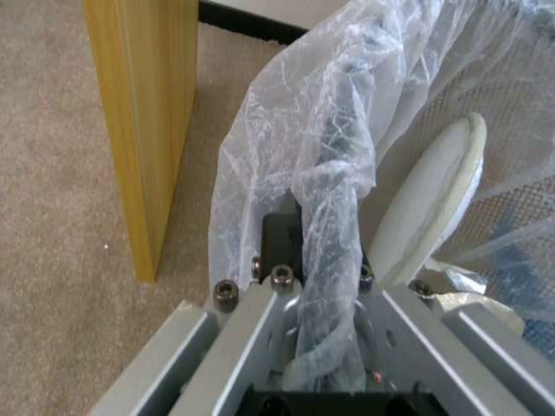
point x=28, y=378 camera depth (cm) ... 35.7
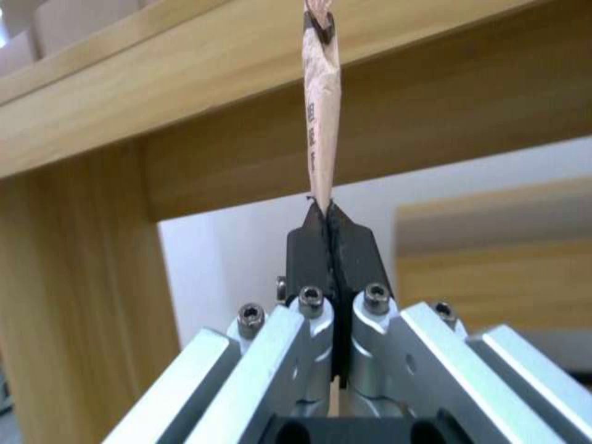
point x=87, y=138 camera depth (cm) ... 34.4
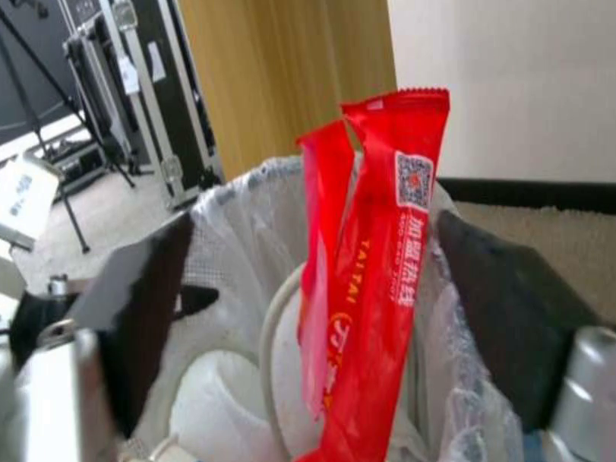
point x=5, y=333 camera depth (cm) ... 18.7
